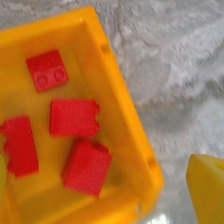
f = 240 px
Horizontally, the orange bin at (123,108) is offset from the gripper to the right.
